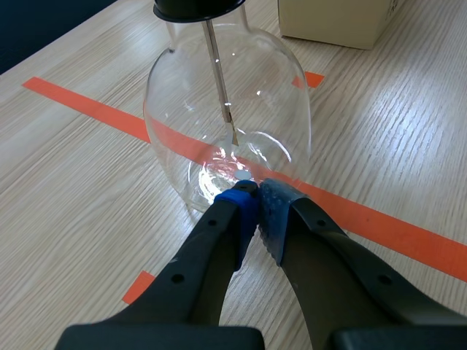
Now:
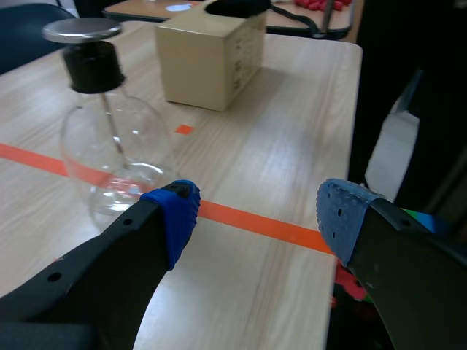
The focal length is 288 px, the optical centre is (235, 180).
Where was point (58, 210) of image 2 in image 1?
[146, 194]
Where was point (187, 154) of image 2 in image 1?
[318, 119]
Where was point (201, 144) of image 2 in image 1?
[338, 103]
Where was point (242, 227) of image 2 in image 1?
[424, 260]
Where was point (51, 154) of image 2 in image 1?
[140, 113]
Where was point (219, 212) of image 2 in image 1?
[378, 226]
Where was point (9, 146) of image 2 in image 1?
[98, 102]
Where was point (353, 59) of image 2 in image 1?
out of view
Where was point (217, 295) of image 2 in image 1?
out of view
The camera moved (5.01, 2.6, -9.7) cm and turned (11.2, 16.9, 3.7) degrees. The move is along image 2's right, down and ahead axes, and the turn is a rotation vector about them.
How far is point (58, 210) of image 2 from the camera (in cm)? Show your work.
Match in image 1: (146, 194)
Lens distortion: small
Without the rotation = (146, 194) rotated by (-11.2, -16.9, -3.7) degrees = (38, 269)
Parallax in y = 269 − 210 = 59 px
Pixels from centre = 269 − 180 = 89 px
Depth = (focal length × move down − pixels from centre × move ahead) / parallax = (288 × 2.6 − 89 × (-9.7)) / 59 = (748.8 − (-863.3)) / 59 = 1612.1 / 59 = 27.3 cm
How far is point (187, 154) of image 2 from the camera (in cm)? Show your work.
Match in image 1: (318, 119)
Lens distortion: small
Without the rotation = (318, 119) rotated by (-11.2, -16.9, -3.7) degrees = (228, 175)
Parallax in x = 228 − 187 = 41 px
Pixels from centre = 228 − 235 = -7 px
Depth = (focal length × move right − pixels from centre × move ahead) / parallax = (288 × 5.01 − (-7) × (-9.7)) / 41 = (1442.88 − 67.9) / 41 = 1374.98 / 41 = 33.5 cm
